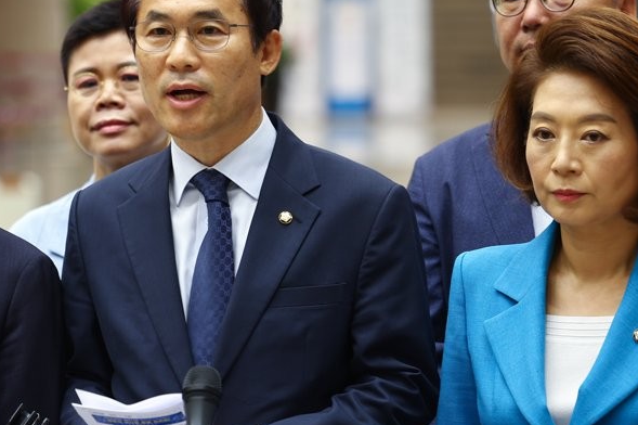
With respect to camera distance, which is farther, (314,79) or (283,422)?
(314,79)

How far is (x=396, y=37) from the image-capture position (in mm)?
64507

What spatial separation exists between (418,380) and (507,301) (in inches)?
10.7

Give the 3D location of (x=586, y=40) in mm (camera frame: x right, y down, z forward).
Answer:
(575, -369, 6218)

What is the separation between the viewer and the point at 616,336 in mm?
6109

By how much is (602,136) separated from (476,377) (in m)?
0.62

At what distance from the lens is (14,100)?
42.1 meters

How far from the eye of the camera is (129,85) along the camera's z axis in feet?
31.6

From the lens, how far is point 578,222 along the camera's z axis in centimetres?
620

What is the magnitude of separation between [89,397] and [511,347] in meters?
1.21

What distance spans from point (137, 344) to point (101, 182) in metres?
0.69

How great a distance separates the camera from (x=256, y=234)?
21.4ft

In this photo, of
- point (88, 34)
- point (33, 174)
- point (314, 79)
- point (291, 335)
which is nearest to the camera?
point (291, 335)

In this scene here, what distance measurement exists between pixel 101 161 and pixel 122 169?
249 centimetres

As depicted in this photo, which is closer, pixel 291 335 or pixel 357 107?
pixel 291 335

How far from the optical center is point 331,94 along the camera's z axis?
66.5 meters

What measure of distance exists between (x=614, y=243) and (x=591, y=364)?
0.32 meters

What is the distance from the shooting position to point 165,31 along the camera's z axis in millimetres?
6577

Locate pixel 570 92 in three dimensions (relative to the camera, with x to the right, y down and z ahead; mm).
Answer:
(539, -257, 6206)

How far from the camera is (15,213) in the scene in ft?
88.1

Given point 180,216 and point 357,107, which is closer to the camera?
point 180,216

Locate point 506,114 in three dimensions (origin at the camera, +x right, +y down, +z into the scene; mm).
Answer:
(433, -227, 6679)

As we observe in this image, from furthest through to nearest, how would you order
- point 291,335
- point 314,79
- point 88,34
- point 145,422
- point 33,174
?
point 314,79 > point 33,174 > point 88,34 > point 291,335 > point 145,422
